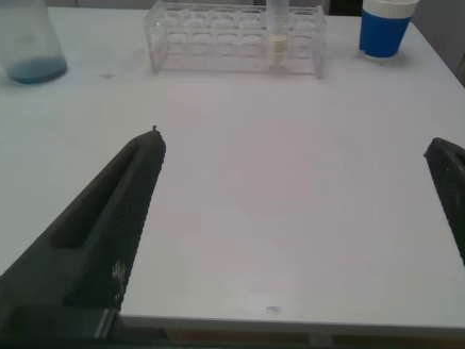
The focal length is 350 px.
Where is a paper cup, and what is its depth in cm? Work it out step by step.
Location: (386, 15)
Edge pixels: (362, 22), (406, 26)
Apparent size = sqrt((406 - 362)**2 + (26 - 22)**2) = 44 px
Actual size ~ 6.2 cm
Depth = focal length * actual size / apparent size = 350 * 6.2 / 44 = 49.3 cm
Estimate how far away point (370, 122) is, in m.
0.41
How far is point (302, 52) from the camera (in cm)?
47.8
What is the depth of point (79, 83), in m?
0.46
